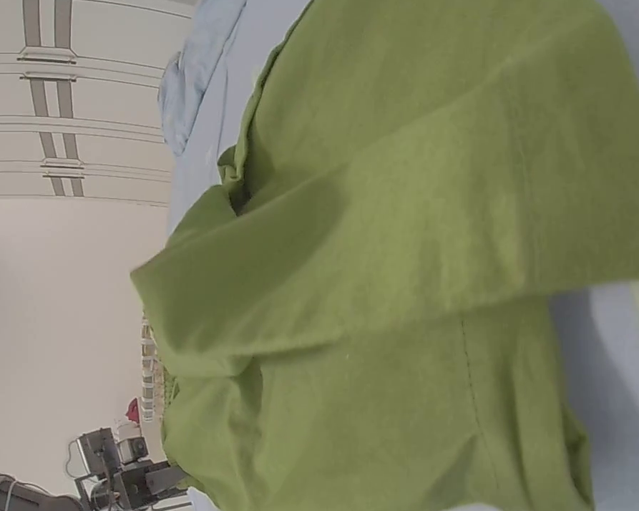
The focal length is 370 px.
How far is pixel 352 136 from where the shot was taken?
0.164 m

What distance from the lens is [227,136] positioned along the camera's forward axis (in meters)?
0.484

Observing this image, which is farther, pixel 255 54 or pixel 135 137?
pixel 135 137

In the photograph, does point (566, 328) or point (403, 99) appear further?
point (403, 99)

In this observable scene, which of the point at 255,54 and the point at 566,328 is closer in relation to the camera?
the point at 566,328

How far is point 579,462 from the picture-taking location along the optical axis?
0.056m

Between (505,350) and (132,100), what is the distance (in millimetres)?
1916

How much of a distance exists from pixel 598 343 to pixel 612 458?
26mm

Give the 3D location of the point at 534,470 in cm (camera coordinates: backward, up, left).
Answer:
(-6.1, -4.5, -4.5)

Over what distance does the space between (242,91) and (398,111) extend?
36.6 cm

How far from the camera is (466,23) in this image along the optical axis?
11.1 cm

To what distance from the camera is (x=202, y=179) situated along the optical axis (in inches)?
24.48

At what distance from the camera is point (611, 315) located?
0.202ft

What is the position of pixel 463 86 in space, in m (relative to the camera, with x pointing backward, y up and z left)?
(-0.110, 0.055, -0.041)

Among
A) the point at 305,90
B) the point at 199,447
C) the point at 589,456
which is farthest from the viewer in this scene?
the point at 199,447

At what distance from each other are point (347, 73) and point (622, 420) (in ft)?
0.567

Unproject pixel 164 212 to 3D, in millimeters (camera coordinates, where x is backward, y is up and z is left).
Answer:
(-2560, 312, 1031)

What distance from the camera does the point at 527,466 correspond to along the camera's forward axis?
2.48 inches

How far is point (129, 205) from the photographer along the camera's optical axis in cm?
244.1

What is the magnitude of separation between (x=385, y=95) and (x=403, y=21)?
0.030 metres

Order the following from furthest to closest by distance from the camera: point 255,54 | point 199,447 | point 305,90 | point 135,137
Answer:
point 135,137, point 255,54, point 199,447, point 305,90

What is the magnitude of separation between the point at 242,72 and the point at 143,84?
1.350m

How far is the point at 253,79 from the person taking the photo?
0.411 m
